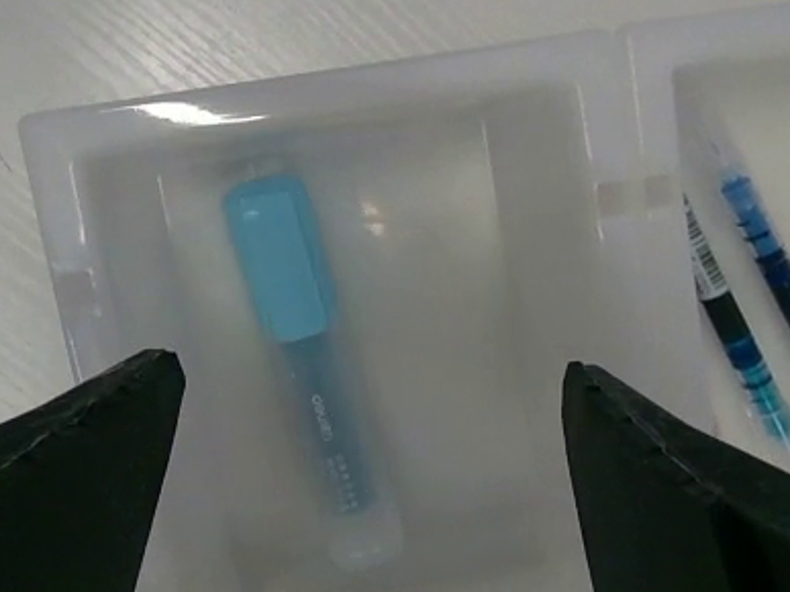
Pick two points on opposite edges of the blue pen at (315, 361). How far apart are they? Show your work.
True size ≈ 12.4 cm
Edge pixels: (257, 178), (379, 561)
Apparent size = √((379 - 257)² + (561 - 178)²) = 402 px
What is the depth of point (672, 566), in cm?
9.2
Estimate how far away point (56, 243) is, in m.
0.156
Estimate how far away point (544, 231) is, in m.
0.201
